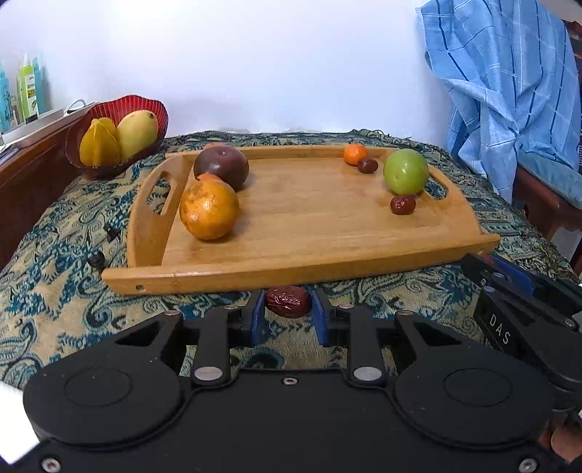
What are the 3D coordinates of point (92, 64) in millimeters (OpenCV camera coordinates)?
(-525, -438, 475)

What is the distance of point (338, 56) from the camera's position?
22.75 inches

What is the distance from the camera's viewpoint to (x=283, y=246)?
0.784ft

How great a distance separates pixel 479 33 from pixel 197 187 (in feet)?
2.489

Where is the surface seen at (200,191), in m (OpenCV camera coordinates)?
(-0.073, -0.031, 0.216)

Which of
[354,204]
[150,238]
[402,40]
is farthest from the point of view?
[402,40]

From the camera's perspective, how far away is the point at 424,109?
0.674 meters

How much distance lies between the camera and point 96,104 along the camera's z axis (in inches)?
17.15

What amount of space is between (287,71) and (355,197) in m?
0.453

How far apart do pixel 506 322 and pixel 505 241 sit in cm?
25.6

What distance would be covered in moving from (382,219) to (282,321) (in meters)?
0.158

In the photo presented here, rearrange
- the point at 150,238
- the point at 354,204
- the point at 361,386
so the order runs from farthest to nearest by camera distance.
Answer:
the point at 354,204 > the point at 150,238 > the point at 361,386

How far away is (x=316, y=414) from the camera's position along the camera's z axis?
1.88 inches

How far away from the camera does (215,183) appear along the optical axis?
8.76 inches

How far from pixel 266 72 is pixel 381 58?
1.010ft

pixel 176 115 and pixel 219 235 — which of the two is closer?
pixel 219 235

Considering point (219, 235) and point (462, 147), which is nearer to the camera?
point (219, 235)

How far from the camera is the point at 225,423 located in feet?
0.145

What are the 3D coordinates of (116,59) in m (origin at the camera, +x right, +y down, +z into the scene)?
(-0.446, -0.439, 0.487)

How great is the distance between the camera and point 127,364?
5.6 cm

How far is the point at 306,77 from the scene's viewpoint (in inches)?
23.76

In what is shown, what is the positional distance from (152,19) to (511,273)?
0.802m
